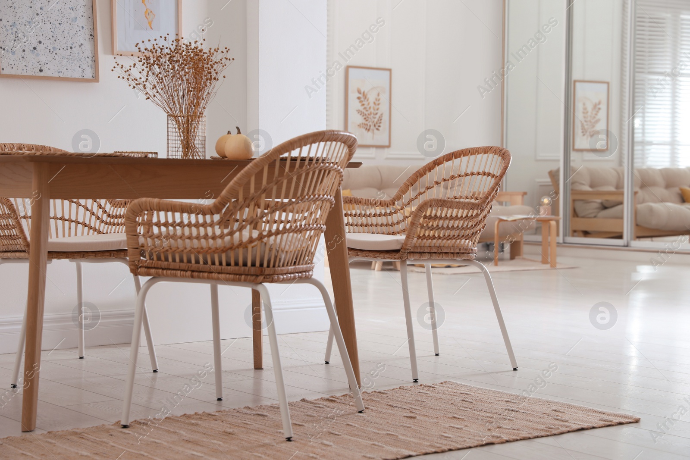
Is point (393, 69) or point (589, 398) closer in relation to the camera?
point (589, 398)

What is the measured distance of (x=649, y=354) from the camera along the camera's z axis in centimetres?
287

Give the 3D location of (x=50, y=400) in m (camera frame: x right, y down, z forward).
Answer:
(-0.82, 0.48, 2.16)

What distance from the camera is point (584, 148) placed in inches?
299

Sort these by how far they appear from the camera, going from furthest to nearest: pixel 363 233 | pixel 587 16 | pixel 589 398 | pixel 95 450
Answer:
pixel 587 16 > pixel 363 233 > pixel 589 398 > pixel 95 450

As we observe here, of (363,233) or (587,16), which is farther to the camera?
(587,16)

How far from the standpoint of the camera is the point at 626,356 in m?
2.83

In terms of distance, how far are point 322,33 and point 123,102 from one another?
3.05 feet

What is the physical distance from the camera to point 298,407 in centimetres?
204

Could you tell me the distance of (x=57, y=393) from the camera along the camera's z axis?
88.3 inches

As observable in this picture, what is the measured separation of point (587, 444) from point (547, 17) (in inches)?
277

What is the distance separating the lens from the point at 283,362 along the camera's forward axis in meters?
2.71

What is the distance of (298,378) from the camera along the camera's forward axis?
7.97 feet

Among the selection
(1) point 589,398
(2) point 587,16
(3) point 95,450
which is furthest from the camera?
(2) point 587,16

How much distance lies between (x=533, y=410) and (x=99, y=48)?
2.14 m

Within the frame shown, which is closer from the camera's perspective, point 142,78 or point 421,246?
point 421,246

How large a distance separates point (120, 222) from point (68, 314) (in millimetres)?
490

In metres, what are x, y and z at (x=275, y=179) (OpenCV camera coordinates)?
(-0.15, -0.11, 1.72)

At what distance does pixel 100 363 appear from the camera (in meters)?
2.70

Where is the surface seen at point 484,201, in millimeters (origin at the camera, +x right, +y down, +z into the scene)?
(446, -90, 2471)

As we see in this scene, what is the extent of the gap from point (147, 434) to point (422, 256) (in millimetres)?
1005

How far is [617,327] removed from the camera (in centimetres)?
349

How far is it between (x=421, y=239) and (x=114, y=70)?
4.88 ft
